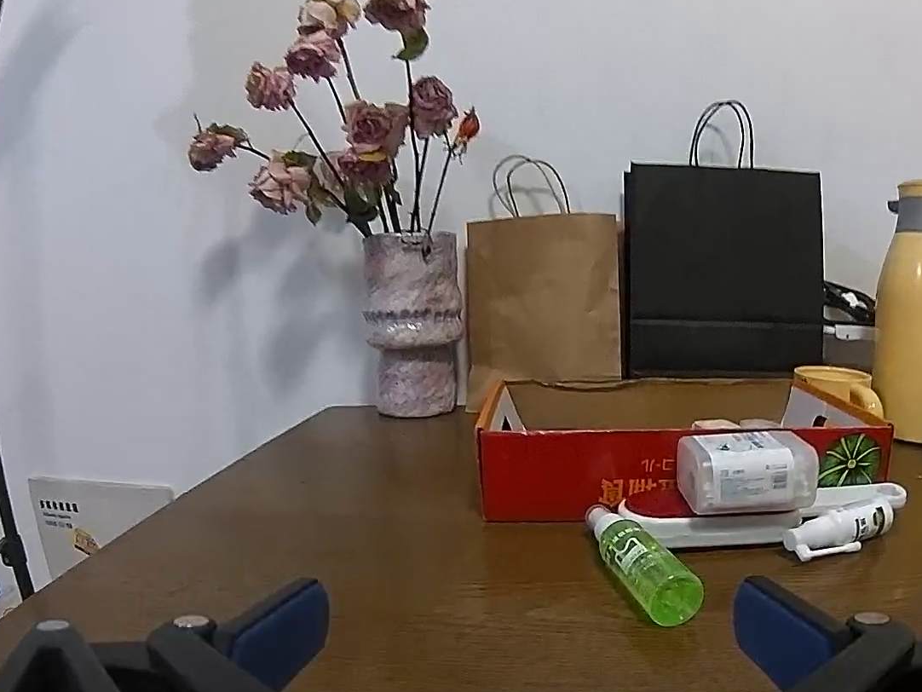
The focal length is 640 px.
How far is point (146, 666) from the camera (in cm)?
7.9
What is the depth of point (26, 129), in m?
0.858
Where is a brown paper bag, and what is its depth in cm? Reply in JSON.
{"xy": [543, 301], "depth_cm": 81.5}
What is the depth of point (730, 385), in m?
0.671
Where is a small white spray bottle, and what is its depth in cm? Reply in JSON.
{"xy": [843, 527], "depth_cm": 39.0}
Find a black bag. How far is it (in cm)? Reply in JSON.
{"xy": [723, 275], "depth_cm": 74.7}
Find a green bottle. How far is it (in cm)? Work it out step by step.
Position in the image: (646, 568)
Edge pixels: (620, 584), (660, 544)
Size in the image = sqrt((660 - 620)**2 + (584 - 544)**2) = 57 px
True size ~ 3.2 cm
Distance = focal length * true size / size in the image = 640 * 3.2 / 57 = 35.9 cm
